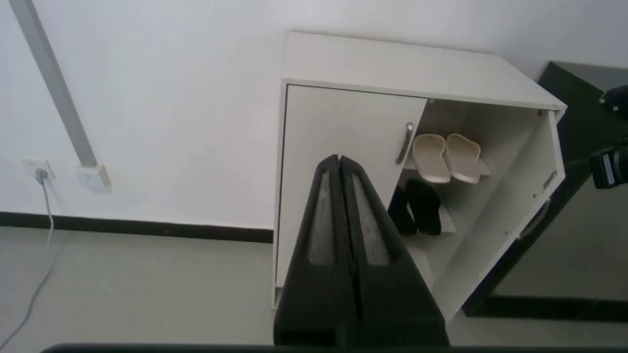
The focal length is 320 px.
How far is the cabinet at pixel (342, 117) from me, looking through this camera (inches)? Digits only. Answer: 20.1
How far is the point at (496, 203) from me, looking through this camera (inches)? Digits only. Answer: 26.4
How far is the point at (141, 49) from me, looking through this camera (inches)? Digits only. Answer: 27.5
